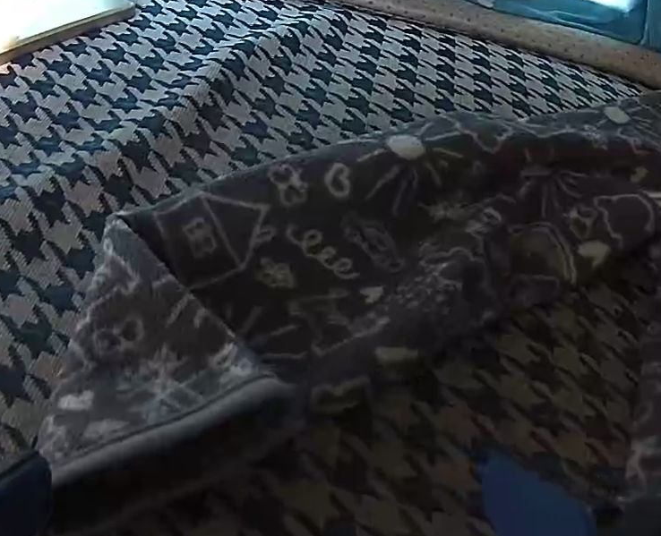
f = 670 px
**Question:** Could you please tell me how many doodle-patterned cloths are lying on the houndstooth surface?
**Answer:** There is one doodle-patterned cloth.

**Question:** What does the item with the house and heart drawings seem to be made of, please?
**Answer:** Soft, fleecy fabric

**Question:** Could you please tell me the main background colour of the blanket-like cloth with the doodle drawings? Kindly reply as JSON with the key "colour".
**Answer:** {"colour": "dark grey"}

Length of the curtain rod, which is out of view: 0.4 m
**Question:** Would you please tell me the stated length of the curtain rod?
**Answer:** The curtain rod's stated length is 0.4 m.

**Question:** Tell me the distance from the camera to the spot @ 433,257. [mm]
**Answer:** I'd say 271 mm.

